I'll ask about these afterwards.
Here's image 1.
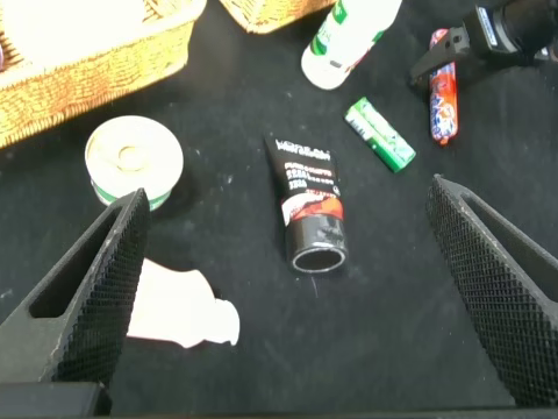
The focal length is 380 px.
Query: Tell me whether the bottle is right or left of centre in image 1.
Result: left
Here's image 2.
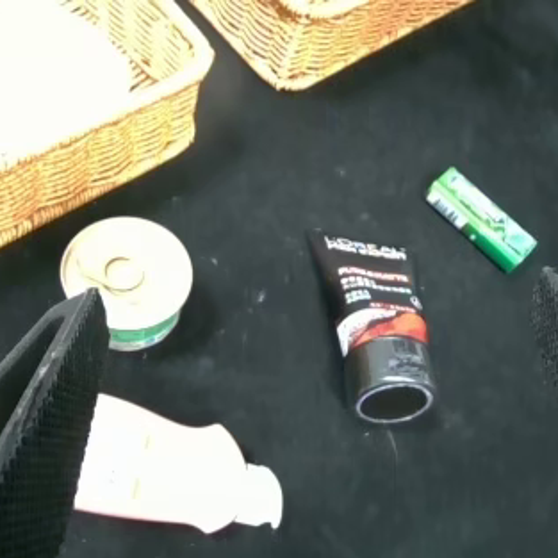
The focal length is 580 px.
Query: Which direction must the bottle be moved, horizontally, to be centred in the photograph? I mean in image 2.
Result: right
